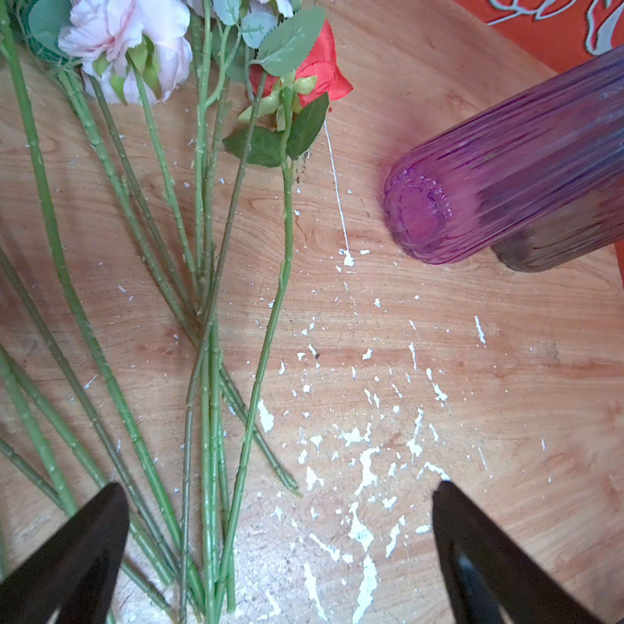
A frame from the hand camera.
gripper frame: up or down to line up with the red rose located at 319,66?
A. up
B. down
A
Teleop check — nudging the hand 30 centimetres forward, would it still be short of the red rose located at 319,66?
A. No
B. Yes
A
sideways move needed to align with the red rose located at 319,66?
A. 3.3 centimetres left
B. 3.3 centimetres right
B
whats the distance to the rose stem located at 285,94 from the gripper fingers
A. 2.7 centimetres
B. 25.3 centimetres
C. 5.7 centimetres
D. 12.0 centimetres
B
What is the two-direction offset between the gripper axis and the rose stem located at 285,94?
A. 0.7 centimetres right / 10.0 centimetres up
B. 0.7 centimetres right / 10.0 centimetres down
A
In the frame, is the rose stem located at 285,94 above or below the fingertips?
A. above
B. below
A
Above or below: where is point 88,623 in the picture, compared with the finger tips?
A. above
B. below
B
